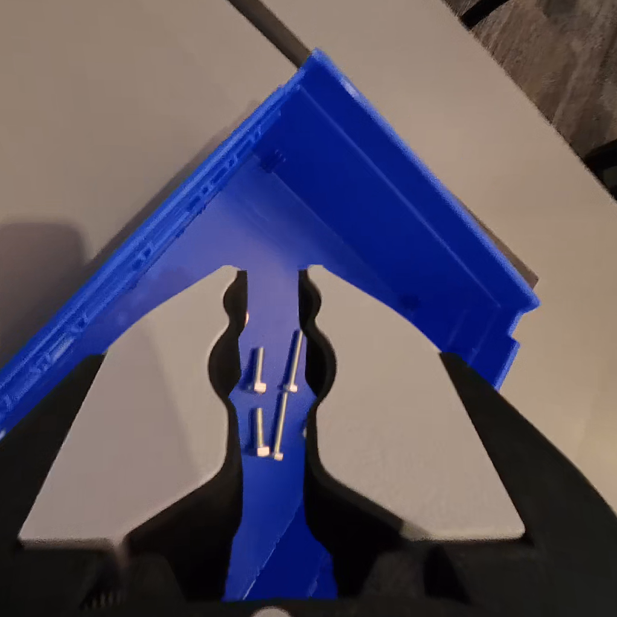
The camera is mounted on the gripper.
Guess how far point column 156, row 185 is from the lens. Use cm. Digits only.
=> 31.7
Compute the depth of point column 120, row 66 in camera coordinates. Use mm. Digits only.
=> 313
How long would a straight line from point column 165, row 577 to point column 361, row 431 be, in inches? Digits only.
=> 1.4
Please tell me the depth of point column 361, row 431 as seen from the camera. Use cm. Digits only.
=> 8.0
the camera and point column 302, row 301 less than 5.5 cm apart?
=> No
